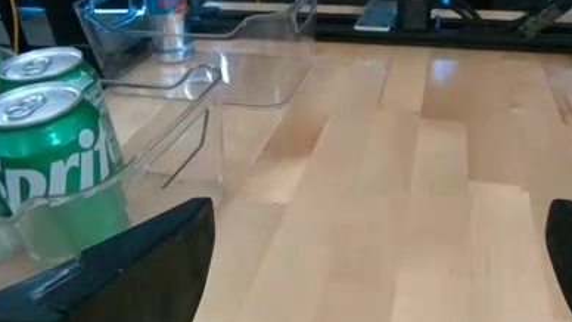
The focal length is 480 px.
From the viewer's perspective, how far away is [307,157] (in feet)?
1.464

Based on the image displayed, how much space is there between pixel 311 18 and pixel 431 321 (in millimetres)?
395

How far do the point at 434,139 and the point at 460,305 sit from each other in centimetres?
19.6

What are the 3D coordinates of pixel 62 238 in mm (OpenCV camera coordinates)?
(-129, 44, 288)

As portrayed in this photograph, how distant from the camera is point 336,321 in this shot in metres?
0.295

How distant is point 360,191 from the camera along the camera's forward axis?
1.303 feet

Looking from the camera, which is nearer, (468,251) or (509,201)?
(468,251)

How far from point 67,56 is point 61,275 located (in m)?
0.315

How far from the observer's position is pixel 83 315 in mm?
65

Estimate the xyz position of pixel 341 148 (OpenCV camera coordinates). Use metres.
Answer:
(0.054, -0.012, 0.454)

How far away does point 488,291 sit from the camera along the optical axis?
301 mm

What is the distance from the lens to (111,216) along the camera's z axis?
0.282m

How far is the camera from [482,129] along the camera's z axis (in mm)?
462

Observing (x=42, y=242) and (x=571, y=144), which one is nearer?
(x=42, y=242)

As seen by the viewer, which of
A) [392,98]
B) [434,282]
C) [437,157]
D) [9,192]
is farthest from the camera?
[392,98]

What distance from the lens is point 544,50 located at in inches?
23.90

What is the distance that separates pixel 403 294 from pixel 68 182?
0.215 m

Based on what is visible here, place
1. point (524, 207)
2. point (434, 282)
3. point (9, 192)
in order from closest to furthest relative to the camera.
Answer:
point (9, 192)
point (434, 282)
point (524, 207)

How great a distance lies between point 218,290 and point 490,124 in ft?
1.032

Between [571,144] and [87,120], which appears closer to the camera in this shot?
[87,120]

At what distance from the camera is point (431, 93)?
0.533m

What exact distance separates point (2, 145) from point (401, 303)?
0.251 metres

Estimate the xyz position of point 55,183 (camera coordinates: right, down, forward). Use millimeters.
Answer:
(-131, 13, 282)
